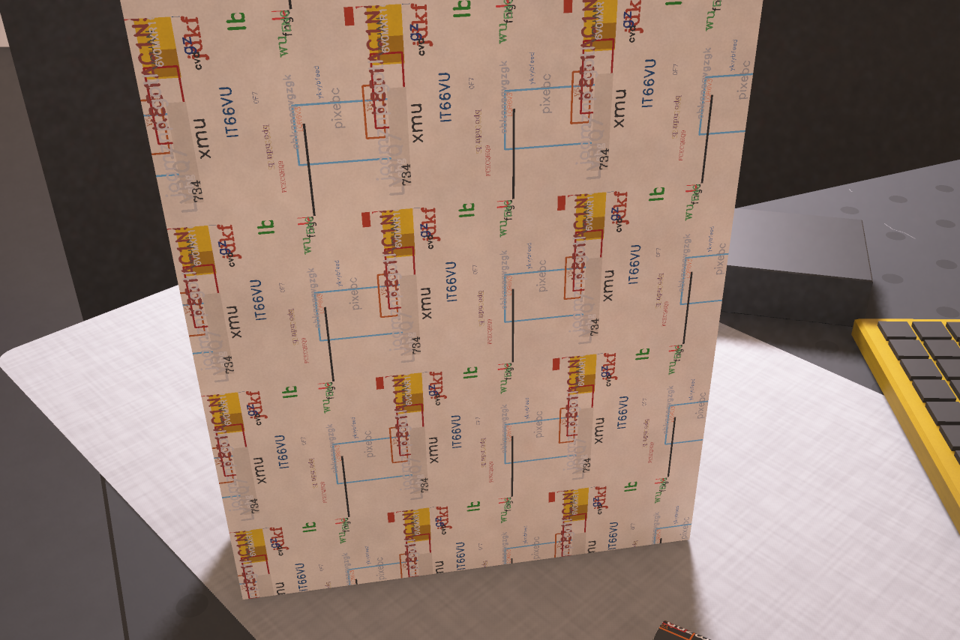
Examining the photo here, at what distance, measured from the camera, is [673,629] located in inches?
14.23

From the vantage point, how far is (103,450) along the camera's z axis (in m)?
0.485

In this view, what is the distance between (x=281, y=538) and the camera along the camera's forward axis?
386mm

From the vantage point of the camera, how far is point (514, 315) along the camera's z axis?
13.75 inches

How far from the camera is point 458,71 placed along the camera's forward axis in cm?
29.9

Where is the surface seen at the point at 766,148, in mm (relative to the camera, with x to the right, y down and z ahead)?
(332, -200, 1122)

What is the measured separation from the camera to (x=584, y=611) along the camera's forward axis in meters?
0.393

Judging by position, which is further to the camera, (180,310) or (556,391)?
(180,310)

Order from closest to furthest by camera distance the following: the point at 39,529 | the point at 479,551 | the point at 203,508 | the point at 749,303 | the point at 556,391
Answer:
the point at 556,391 → the point at 479,551 → the point at 203,508 → the point at 749,303 → the point at 39,529

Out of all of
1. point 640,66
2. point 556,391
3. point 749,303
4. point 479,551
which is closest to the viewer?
point 640,66

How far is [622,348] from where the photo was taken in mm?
365

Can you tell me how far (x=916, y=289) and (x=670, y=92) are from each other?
1.207 ft

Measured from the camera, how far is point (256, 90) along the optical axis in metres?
0.292

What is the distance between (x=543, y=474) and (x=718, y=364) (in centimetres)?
18.9

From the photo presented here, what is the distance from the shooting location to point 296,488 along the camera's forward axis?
0.374 m

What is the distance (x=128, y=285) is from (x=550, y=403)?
0.631m

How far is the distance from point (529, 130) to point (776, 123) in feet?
2.875

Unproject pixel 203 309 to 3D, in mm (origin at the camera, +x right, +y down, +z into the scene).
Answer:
(-93, -4, 327)

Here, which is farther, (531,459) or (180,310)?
(180,310)

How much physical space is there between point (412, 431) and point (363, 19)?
0.510 ft

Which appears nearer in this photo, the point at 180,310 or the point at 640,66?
the point at 640,66

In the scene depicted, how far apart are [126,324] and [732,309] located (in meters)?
0.367

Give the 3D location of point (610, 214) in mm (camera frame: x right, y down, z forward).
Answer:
(45, -36, 334)
